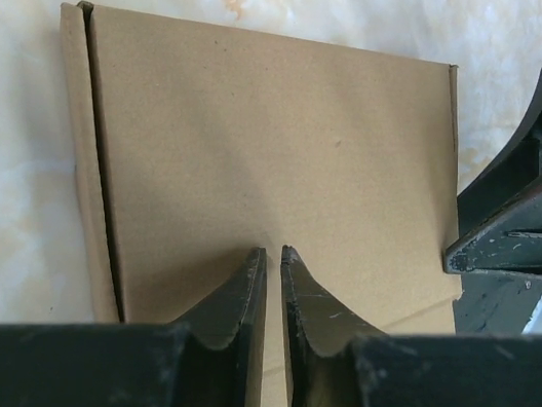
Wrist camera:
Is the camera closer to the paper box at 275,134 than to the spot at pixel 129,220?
no

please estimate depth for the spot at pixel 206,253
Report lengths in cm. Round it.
The camera is 15 cm from the spot at pixel 206,253.

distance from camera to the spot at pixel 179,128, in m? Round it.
Maybe 0.14 m.

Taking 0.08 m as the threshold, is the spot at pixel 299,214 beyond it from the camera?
yes

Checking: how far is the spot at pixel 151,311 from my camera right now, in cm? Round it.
Its depth is about 14 cm.

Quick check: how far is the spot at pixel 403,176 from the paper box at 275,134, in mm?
Best guess: 81 mm.

